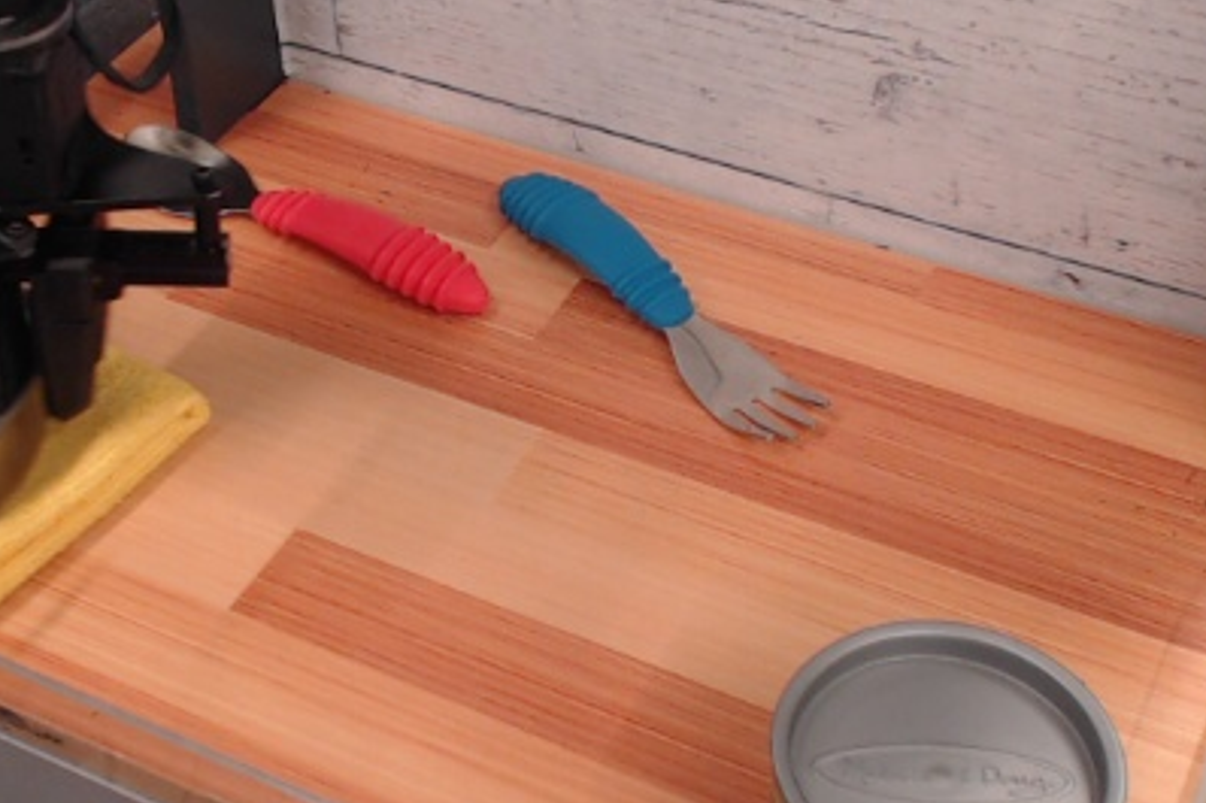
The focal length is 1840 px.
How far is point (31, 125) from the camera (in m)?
0.417
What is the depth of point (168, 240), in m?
0.453
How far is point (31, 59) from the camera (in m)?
0.407
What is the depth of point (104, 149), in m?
0.449
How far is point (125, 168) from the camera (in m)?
0.444
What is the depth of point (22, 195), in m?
0.429
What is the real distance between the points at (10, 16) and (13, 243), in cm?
6.7
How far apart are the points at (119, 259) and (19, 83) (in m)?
0.053
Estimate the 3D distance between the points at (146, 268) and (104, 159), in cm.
2.8
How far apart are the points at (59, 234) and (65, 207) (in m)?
0.021
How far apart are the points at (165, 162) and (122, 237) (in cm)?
2.2
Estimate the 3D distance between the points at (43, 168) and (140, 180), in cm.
2.4
